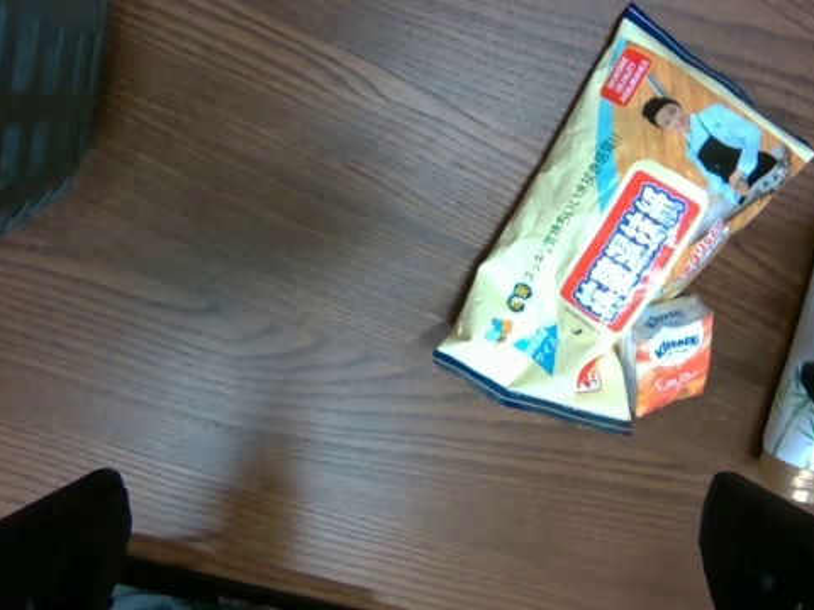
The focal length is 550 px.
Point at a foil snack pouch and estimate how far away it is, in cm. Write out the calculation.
Location: (670, 161)
Opposite edges: (515, 406), (723, 77)
Span in the image = sqrt((723 - 515)**2 + (406 - 77)**2) = 389 px
Real span ~ 23.3 cm
Depth = focal length * real span / span in the image = 550 * 23.3 / 389 = 32.9 cm
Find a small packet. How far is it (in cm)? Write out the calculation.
Location: (667, 344)
Opposite edges: (661, 303), (679, 398)
Span in the image = sqrt((679 - 661)**2 + (398 - 303)**2) = 97 px
Real span ~ 6.2 cm
Depth = focal length * real span / span in the image = 550 * 6.2 / 97 = 35.2 cm
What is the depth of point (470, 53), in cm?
30.6
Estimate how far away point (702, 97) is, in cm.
31.9
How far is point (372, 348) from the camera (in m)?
0.357
